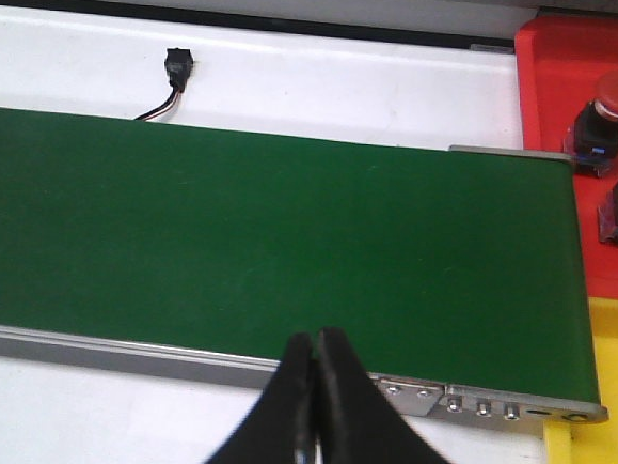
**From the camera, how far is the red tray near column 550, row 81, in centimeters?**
44.7 cm.

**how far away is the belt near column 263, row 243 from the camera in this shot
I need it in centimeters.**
30.5 cm.

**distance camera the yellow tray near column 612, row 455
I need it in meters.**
0.305 m.

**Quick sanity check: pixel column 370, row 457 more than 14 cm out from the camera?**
No.

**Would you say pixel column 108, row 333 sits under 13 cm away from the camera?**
No.

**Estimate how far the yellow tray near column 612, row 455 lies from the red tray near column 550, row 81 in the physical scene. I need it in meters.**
0.297 m.

